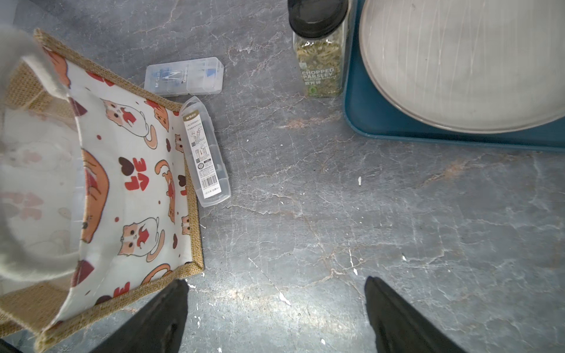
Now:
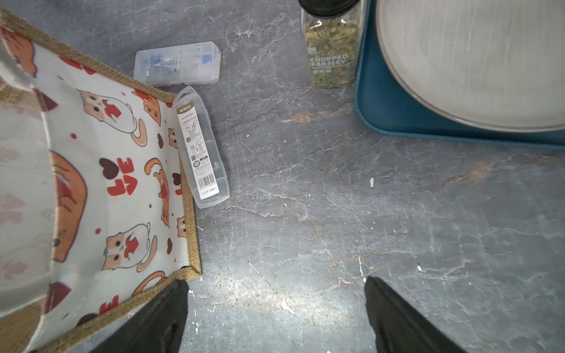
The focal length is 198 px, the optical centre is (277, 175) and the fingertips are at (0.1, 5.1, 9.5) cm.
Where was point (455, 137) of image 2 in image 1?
[432, 139]
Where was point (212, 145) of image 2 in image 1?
[215, 148]
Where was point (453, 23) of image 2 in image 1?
[426, 41]
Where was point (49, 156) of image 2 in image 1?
[77, 155]
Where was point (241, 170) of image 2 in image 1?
[242, 172]
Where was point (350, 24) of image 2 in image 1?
[334, 43]
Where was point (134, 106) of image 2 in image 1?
[147, 114]
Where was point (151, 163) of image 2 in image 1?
[160, 164]
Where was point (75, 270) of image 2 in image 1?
[98, 251]
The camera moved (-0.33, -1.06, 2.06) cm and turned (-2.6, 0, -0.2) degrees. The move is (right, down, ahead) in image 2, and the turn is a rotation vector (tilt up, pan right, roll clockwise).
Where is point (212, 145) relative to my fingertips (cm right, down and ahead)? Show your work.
In image 1: (215, 148)
Lens distortion: small
With the camera's turn undone = (215, 148) rotated by (2.6, 0, 0.2) degrees = (215, 139)
Shift in y = 139 - 145 = -6 px, too small to triangulate
Estimated depth ~ 23.4 cm
Right of the camera = (x - centre x) * depth / focal length = (212 - 277) * 23.4 / 198 = -7.7 cm
Down from the camera = (y - centre y) * depth / focal length = (145 - 175) * 23.4 / 198 = -3.5 cm
From the fingertips = (right, down, depth) - fingertips = (-7.7, -3.5, 23.4) - (0.1, 5.1, 9.5) = (-7.8, -8.6, 13.9) cm
Between the fingers? no
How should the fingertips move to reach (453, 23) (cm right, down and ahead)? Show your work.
In image 1: (426, 41)
Lens distortion: small
With the camera's turn undone = (426, 41) rotated by (2.6, 0, 0.2) degrees = (431, 28)
Shift in x = 431 - 453 = -22 px
Pixels from centre = 431 - 277 = 154 px
Depth = (focal length * move right - pixels from centre * move ahead) / shift = (198 * (-0.33) - 154 * 2.06) / (-22) = (-65.34 - 317.24) / (-22) = -382.58 / (-22) = 17.4 cm
Right of the camera ~ 15.6 cm
Down from the camera ~ -12.6 cm
From the fingertips = (right, down, depth) - fingertips = (15.6, -12.6, 17.4) - (0.1, 5.1, 9.5) = (15.5, -17.7, 7.9) cm
Between the fingers? no
